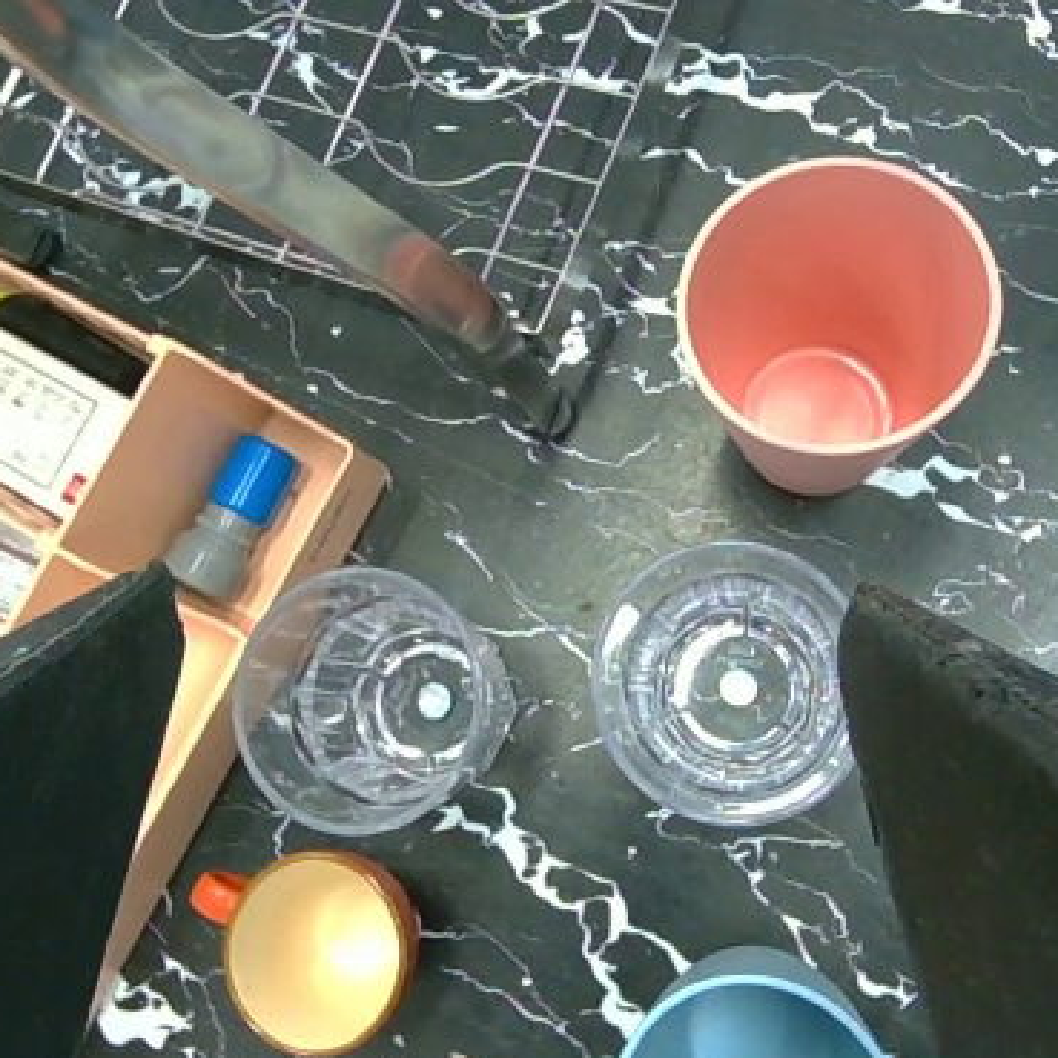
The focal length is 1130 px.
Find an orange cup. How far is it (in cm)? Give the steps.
Pixel: (322, 930)
Opposite edges: (228, 983), (410, 905)
Size in the image = sqrt((410 - 228)**2 + (983 - 905)**2) = 198 px
Actual size ~ 6.7 cm
Depth = focal length * actual size / size in the image = 1130 * 6.7 / 198 = 38.2 cm
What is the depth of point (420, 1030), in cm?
41.4
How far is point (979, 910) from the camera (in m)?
0.103
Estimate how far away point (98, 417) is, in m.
0.453
